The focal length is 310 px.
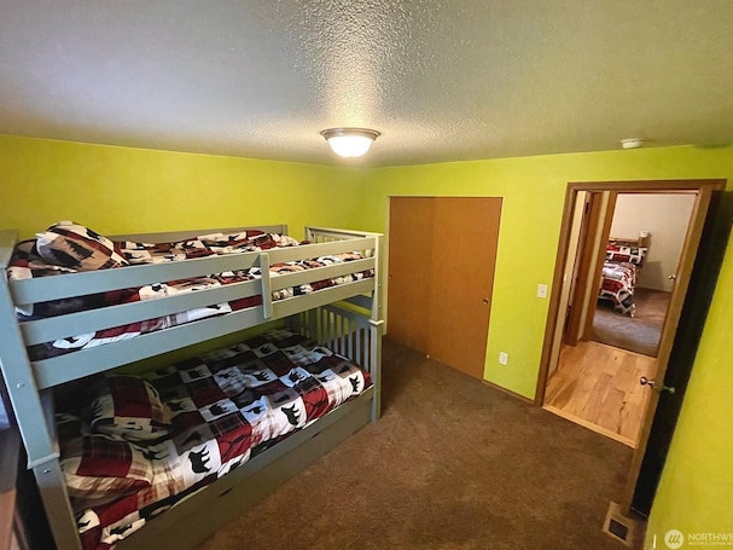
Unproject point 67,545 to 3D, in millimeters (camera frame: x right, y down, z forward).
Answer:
(-1171, 1058, 1261)

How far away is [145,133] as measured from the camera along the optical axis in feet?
5.64

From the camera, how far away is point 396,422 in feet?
8.58

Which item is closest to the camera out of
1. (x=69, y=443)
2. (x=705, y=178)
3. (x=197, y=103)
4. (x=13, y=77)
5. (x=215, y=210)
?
(x=13, y=77)

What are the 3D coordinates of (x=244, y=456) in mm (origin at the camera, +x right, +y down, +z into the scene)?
(-677, 1006, 1766)

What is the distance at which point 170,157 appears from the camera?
237cm

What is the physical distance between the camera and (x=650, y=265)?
5.95m

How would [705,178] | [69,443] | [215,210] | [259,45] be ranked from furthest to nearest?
[215,210] > [705,178] > [69,443] > [259,45]

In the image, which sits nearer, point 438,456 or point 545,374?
point 438,456

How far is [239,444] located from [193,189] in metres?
1.91

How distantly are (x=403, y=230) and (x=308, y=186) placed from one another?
1155mm

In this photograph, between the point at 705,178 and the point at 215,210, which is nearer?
the point at 705,178

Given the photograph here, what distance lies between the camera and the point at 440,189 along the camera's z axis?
311 centimetres

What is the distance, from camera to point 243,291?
1.66 m

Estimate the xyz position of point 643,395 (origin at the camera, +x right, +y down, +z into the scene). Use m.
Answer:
(2.63, 1.15, 2.93)

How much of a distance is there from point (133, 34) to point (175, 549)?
217 centimetres

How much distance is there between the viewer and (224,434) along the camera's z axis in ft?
5.71

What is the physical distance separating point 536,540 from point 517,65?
2271mm

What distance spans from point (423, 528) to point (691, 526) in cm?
125

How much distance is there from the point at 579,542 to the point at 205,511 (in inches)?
80.1

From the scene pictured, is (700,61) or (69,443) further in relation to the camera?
(69,443)

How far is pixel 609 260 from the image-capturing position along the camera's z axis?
580 centimetres

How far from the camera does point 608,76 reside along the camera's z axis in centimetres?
85
